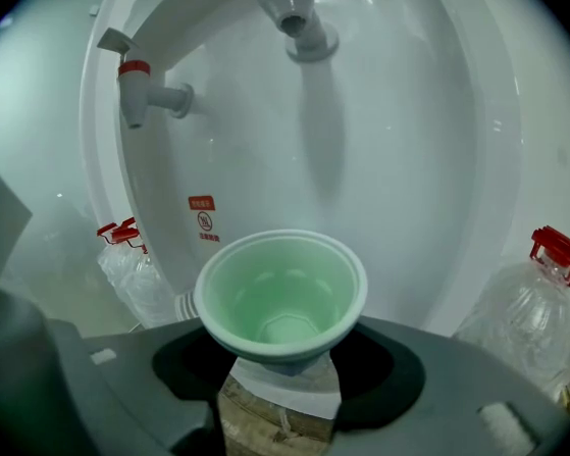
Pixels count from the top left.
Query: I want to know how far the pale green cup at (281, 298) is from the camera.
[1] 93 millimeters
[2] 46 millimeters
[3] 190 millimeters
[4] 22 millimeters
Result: [1] 93 millimeters
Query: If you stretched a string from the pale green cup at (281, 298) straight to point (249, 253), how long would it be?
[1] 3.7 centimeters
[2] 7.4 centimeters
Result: [1] 3.7 centimeters
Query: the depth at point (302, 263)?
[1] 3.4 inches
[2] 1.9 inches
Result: [1] 3.4 inches
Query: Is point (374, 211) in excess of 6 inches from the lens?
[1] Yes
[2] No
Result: [2] No
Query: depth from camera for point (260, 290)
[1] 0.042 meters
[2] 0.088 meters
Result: [2] 0.088 meters
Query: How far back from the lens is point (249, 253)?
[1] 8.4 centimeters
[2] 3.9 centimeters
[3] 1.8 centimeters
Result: [1] 8.4 centimeters
